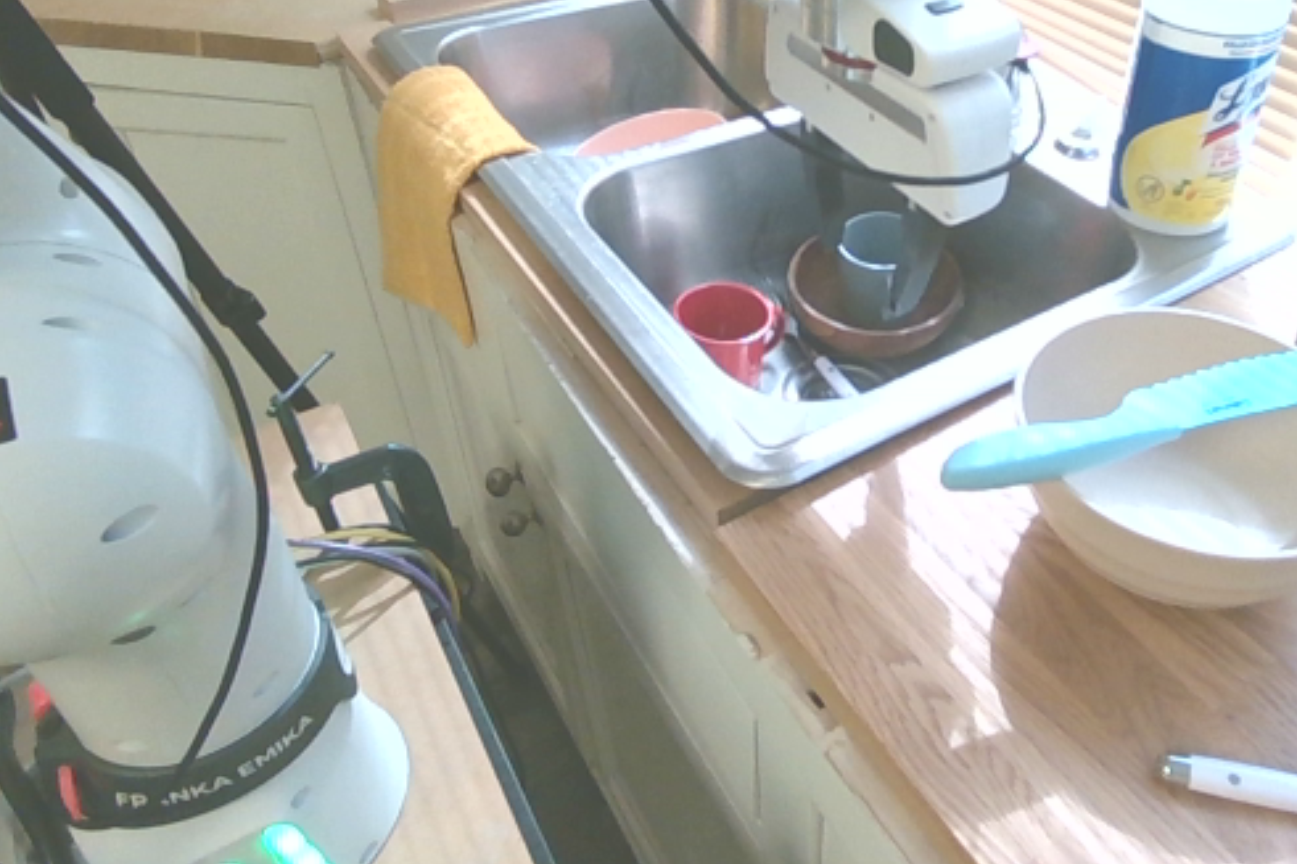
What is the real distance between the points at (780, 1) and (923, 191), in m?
0.16
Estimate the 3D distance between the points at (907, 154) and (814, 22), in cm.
8.7
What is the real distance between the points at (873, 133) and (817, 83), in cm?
6.0
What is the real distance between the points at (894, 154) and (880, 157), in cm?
1.4
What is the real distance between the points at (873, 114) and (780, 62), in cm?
10.2
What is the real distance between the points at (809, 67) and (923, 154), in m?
0.12
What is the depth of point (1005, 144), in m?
0.54
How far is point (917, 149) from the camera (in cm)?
55.7
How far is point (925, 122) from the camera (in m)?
0.55
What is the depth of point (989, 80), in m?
0.53
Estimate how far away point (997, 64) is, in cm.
52.2
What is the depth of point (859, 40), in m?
0.54
